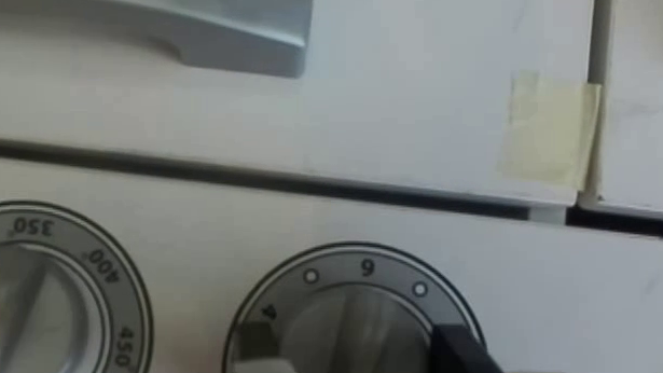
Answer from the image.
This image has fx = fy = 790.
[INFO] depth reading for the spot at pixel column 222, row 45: 16.1 cm
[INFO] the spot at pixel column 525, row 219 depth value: 18.5 cm
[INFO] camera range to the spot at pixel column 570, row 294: 17.8 cm
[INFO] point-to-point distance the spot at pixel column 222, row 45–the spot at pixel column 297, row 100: 2.2 cm
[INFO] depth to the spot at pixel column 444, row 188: 17.6 cm
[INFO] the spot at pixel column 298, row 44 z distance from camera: 16.0 cm
